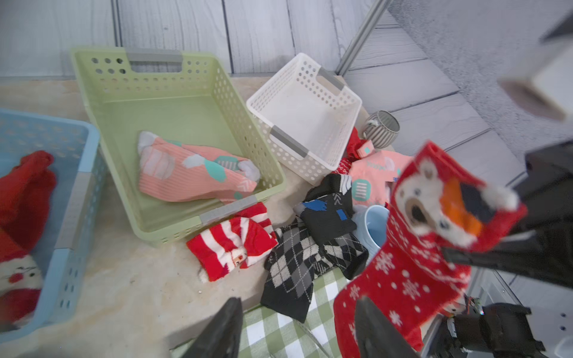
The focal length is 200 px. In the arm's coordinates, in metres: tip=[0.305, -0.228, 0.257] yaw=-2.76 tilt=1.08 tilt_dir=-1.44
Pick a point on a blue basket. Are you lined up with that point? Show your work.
Blue basket: at (68, 239)
Spot straight below the gripper: (223, 315)
Gap right in the picture ≈ -0.164 m
Gap up in the picture ≈ 0.057 m
Picture right, in the arm's axes = (cos(yaw), sin(yaw)) = (cos(-2.76), sin(-2.76)) = (-0.928, -0.372)
Picture up, in the arm's axes = (-sin(yaw), cos(yaw)) = (0.372, -0.928)
Move = gap right · picture right + gap up · picture up = -0.164 · (-0.928, -0.372) + 0.057 · (0.372, -0.928) = (0.173, 0.008) m
Goal = tip + move = (0.305, -0.228) + (0.173, 0.008) = (0.478, -0.220) m
Length of the move = √(0.173² + 0.008²) = 0.173 m
Lined up (within 0.02 m)? 0.173 ≥ 0.02, so no
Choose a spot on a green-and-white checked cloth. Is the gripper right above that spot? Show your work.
Green-and-white checked cloth: at (275, 336)
Spot straight below the gripper: (223, 315)
Gap right in the picture ≈ 0.075 m
Gap up in the picture ≈ -0.023 m
Picture right, in the arm's axes = (cos(yaw), sin(yaw)) = (cos(-2.76), sin(-2.76)) = (-0.928, -0.372)
Picture up, in the arm's axes = (-sin(yaw), cos(yaw)) = (0.372, -0.928)
Move = gap right · picture right + gap up · picture up = 0.075 · (-0.928, -0.372) + (-0.023) · (0.372, -0.928) = (-0.078, -0.007) m
Goal = tip + move = (0.305, -0.228) + (-0.078, -0.007) = (0.227, -0.235) m
Length of the move = √((-0.078)² + (-0.007)²) = 0.078 m
Lined up (within 0.02 m)? 0.078 ≥ 0.02, so no
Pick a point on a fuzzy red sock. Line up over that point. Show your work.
Fuzzy red sock: at (446, 210)
Spot straight below the gripper: (223, 315)
Gap right in the picture ≈ 0.087 m
Gap up in the picture ≈ 0.047 m
Picture right, in the arm's axes = (cos(yaw), sin(yaw)) = (cos(-2.76), sin(-2.76)) = (-0.928, -0.372)
Picture up, in the arm's axes = (-sin(yaw), cos(yaw)) = (0.372, -0.928)
Move = gap right · picture right + gap up · picture up = 0.087 · (-0.928, -0.372) + 0.047 · (0.372, -0.928) = (-0.063, -0.076) m
Goal = tip + move = (0.305, -0.228) + (-0.063, -0.076) = (0.242, -0.304) m
Length of the move = √((-0.063)² + (-0.076)²) = 0.099 m
Lined up before the move (within 0.02 m)? 0.099 ≥ 0.02, so no
